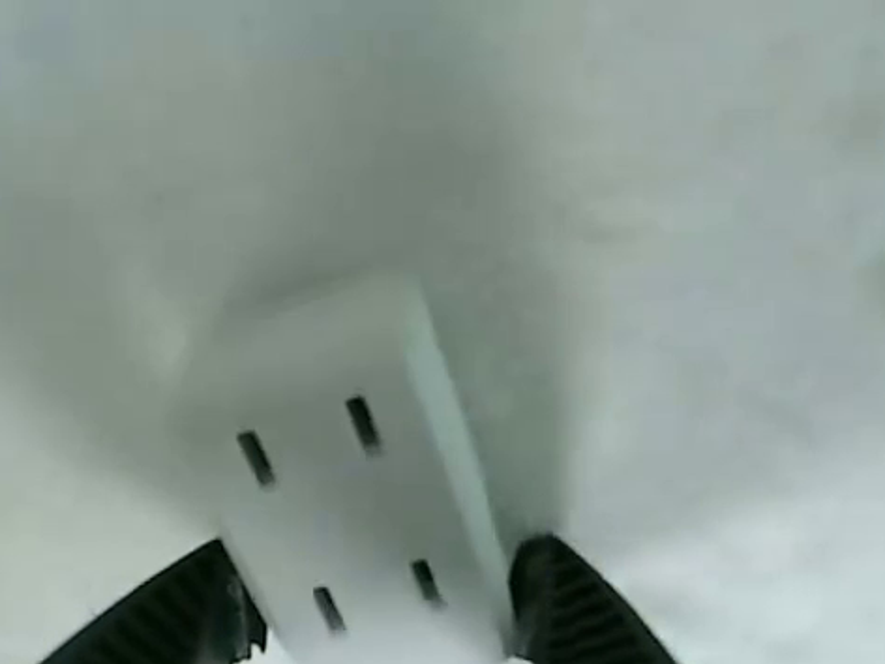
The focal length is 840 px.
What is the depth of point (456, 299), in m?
0.097
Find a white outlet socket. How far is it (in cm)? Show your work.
Location: (344, 451)
Endpoints: (225, 545), (479, 460)
Size in pixels = sqrt((479 - 225)**2 + (545 - 460)**2) = 268 px
Actual size ~ 3.4 cm
Depth = focal length * actual size / size in pixels = 840 * 3.4 / 268 = 10.7 cm
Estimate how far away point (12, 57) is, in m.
0.090
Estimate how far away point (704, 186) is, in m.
0.088
